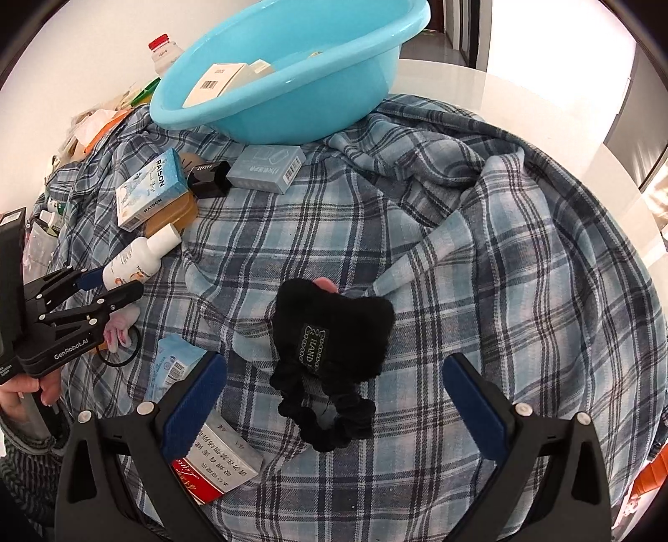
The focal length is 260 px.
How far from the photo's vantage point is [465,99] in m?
0.242

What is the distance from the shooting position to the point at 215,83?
6.32 inches

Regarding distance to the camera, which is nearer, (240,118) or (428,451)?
(428,451)

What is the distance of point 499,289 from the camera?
0.455 feet

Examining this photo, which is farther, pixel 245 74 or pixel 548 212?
pixel 245 74

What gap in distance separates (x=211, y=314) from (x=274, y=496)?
0.444 ft

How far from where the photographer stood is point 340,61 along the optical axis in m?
0.111

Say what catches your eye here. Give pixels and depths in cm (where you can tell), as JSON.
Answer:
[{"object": "black scrunchie pouch", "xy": [334, 329], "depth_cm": 12.1}, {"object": "counter", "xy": [522, 96]}, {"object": "striped sleeve", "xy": [17, 467]}, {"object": "light blue packet", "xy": [175, 363], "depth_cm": 14.4}]

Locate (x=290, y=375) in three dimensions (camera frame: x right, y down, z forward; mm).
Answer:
(-23, 51, 130)

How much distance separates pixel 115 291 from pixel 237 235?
0.121 m

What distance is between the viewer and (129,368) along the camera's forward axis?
173 mm

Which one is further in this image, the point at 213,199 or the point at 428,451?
the point at 213,199

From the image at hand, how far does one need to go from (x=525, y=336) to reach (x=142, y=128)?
525mm

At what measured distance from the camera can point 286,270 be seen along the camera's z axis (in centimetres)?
18.4

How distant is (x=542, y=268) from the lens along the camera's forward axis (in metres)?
0.125

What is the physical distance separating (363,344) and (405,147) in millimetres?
141

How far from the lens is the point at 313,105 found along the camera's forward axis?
16.9 cm

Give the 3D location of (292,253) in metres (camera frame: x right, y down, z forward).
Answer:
(-0.031, -0.020, 0.192)
